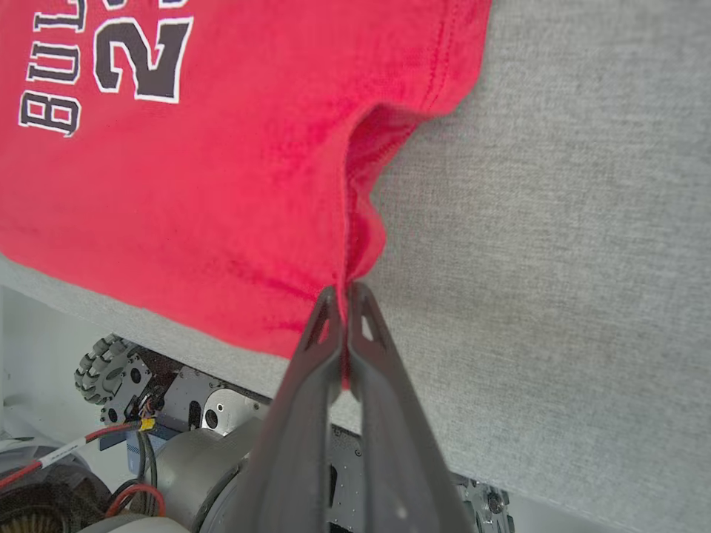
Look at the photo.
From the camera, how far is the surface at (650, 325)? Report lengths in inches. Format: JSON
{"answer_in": 4.9}
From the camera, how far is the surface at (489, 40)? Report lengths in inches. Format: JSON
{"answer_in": 5.1}
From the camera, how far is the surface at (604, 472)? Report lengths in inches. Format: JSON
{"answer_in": 5.4}
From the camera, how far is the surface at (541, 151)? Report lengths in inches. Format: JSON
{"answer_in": 5.0}
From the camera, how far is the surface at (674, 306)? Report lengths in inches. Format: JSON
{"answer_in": 4.7}
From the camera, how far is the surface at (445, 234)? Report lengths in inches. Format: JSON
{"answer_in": 5.6}
